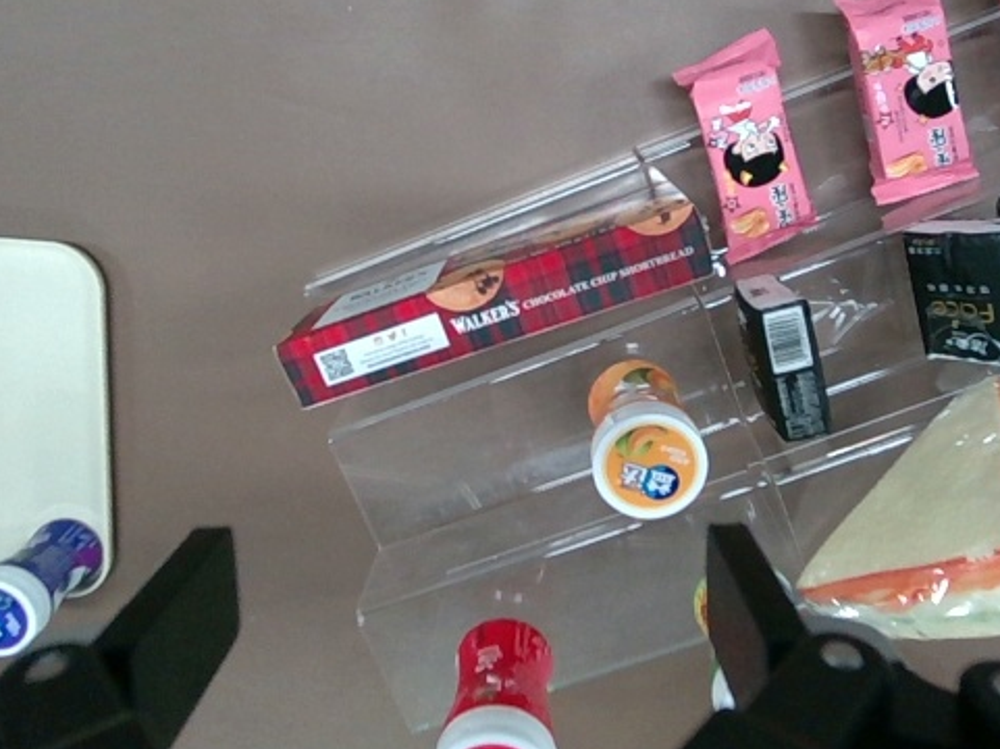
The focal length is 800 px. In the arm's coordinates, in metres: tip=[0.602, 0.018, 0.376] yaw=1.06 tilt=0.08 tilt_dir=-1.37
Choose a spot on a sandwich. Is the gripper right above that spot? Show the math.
Sandwich: pixel (974, 541)
Going straight down, the gripper lands at: (542, 267)
Gap right in the picture ≈ 0.178 m
Gap up in the picture ≈ -0.092 m
Picture right, in the arm's axes = (cos(yaw), sin(yaw)) = (cos(1.06), sin(1.06)) = (0.489, 0.872)
Picture up, in the arm's axes = (-sin(yaw), cos(yaw)) = (-0.872, 0.489)
Move = gap right × picture right + gap up × picture up = 0.178 × (0.489, 0.872) + (-0.092) × (-0.872, 0.489) = (0.167, 0.110) m
Goal = tip + move = (0.602, 0.018) + (0.167, 0.110) = (0.769, 0.128) m
Length of the move = √(0.167² + 0.110²) = 0.200 m
Lined up (within 0.02 m)? 0.200 ≥ 0.02, so no
